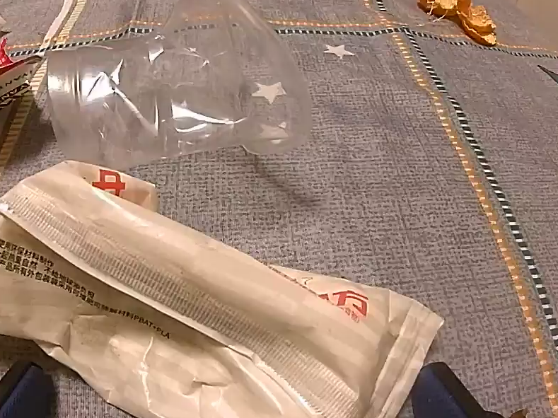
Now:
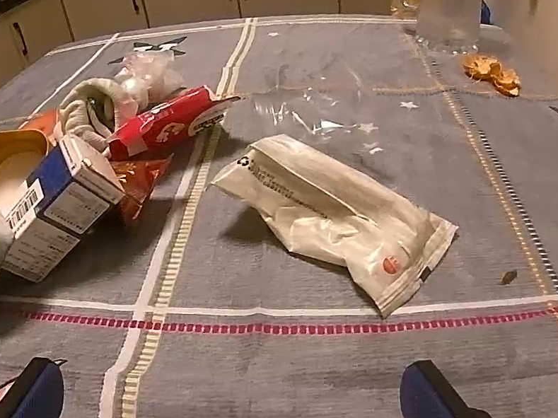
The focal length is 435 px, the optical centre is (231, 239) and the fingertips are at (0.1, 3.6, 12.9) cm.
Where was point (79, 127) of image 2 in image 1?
out of view
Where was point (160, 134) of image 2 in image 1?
out of view
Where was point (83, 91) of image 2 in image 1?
out of view
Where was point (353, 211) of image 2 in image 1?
[220, 339]
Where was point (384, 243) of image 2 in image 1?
out of view
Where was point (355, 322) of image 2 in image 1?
out of view
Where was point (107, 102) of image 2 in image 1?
out of view
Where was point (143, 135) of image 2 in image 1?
out of view
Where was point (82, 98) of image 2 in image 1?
out of view
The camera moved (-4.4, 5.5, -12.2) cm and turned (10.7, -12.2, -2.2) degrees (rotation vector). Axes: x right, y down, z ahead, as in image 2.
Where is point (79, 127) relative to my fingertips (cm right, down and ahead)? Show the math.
Same point in image 1: out of view, so can't triangulate
Depth ≈ 29.4 cm
Right of the camera ≈ -11.0 cm
Down from the camera ≈ -8.1 cm
Offset = (right, down, depth) - fingertips = (-11.0, -8.1, 29.4) - (0.1, 3.6, 12.9) = (-11.1, -11.7, 16.5) cm
If I closed now, would that point be between the fingertips? no
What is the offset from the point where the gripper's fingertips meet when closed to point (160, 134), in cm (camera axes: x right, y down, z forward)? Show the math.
Same point in image 1: out of view, so can't triangulate
Depth ≈ 29.2 cm
Right of the camera ≈ -4.9 cm
Down from the camera ≈ -7.3 cm
Offset = (right, down, depth) - fingertips = (-4.9, -7.3, 29.2) - (0.1, 3.6, 12.9) = (-5.0, -10.9, 16.3) cm
If I closed now, would that point be between the fingertips? no
